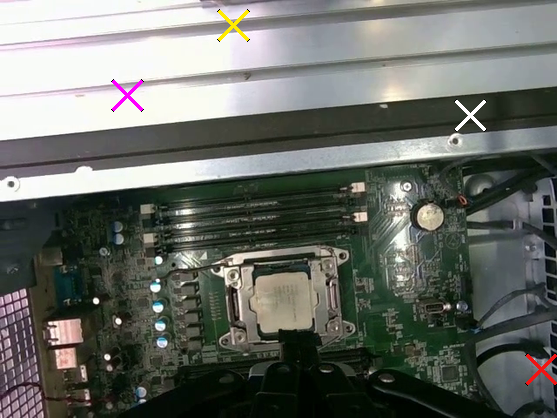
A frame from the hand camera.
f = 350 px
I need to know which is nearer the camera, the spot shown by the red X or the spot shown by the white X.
Of the spot shown by the red X and the spot shown by the white X, the lower depth value goes to the spot shown by the white X.
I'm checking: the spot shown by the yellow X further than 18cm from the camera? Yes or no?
yes
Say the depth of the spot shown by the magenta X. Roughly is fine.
The spot shown by the magenta X lies at roughly 28cm from the camera.
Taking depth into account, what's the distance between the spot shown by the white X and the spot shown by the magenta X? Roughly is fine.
The direct distance between the spot shown by the white X and the spot shown by the magenta X works out to 26cm.
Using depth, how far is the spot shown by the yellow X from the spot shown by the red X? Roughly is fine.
The distance of the spot shown by the yellow X from the spot shown by the red X is about 38cm.
